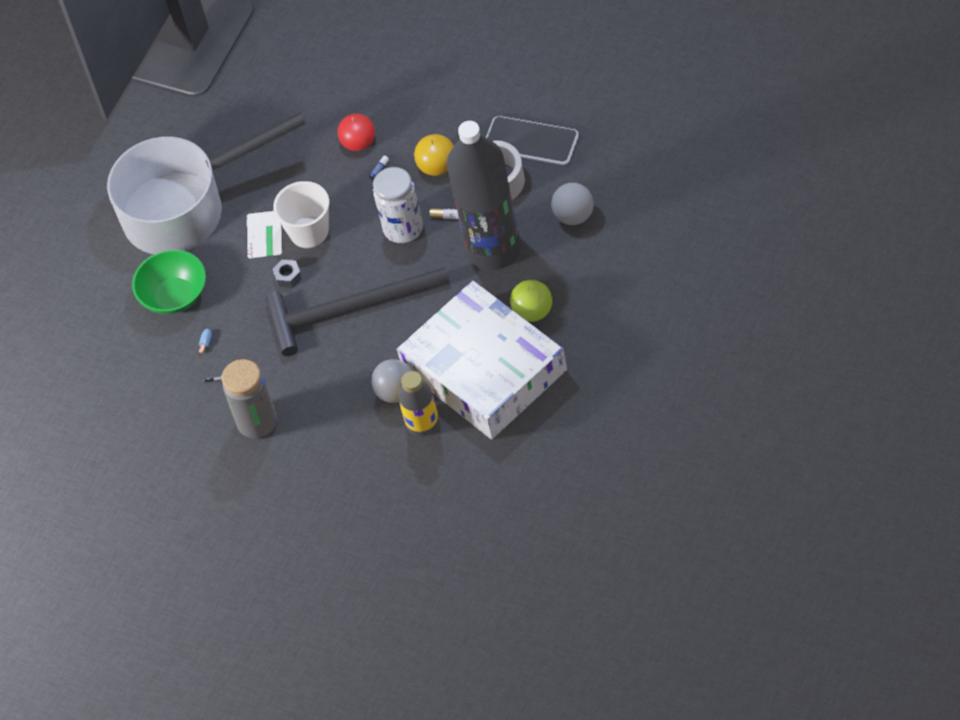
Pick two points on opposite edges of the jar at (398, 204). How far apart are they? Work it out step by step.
Physical size ≈ 6.5 cm
Edge pixels: (378, 210), (417, 200)
Size in the image = √((417 - 378)² + (210 - 200)²) = 40 px
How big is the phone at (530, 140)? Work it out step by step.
Physical size ≈ 14.5 cm
Edge pixels: (488, 133), (573, 148)
Size in the image = √((573 - 488)² + (148 - 133)²) = 86 px
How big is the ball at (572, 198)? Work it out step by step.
Physical size ≈ 6.5 cm
Edge pixels: (572, 183), (572, 224)
Size in the image = 224 - 183 = 41 px
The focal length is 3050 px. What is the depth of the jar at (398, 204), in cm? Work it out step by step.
Distance from the camera = focal length × physical size / size in the image = 3050 × 6.5 / 40 = 495.6 cm
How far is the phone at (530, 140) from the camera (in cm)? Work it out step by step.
Distance from the camera = focal length × physical size / size in the image = 3050 × 14.5 / 86 = 514.2 cm
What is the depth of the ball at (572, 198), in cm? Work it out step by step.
Distance from the camera = focal length × physical size / size in the image = 3050 × 6.5 / 41 = 483.5 cm
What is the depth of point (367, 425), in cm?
470.5
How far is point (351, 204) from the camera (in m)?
4.941
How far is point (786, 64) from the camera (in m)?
4.986
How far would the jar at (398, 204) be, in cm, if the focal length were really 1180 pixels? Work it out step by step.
Distance from the camera = focal length × physical size / size in the image = 1180 × 6.5 / 40 = 191.8 cm
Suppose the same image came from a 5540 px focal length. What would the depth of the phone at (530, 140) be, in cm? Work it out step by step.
Distance from the camera = focal length × physical size / size in the image = 5540 × 14.5 / 86 = 934.1 cm
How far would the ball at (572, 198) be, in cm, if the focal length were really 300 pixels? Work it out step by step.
Distance from the camera = focal length × physical size / size in the image = 300 × 6.5 / 41 = 47.6 cm
